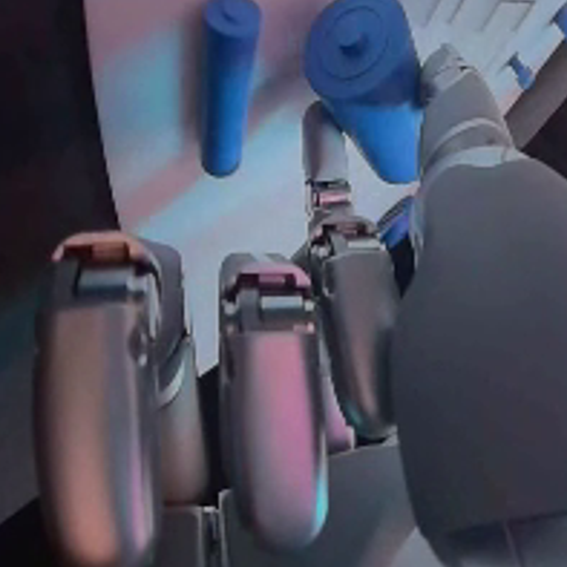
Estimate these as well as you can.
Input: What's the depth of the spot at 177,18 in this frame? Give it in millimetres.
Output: 90 millimetres
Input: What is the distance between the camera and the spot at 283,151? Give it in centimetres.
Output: 16.8 centimetres
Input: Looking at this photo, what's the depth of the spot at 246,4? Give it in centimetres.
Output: 8.8 centimetres
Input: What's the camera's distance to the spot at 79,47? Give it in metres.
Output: 0.085 metres
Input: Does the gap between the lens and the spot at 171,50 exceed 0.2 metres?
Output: Nope
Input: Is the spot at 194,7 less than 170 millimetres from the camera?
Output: Yep
